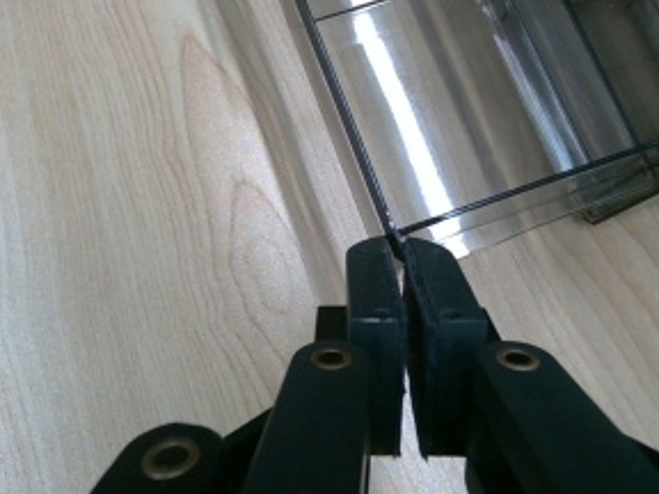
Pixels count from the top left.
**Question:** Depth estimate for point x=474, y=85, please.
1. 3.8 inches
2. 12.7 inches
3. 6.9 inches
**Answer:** 3. 6.9 inches

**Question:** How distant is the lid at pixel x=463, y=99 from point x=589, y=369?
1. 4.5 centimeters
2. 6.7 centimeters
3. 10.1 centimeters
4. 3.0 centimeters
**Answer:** 3. 10.1 centimeters

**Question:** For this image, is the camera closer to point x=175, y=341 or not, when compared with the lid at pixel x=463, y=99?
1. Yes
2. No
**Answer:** 1. Yes

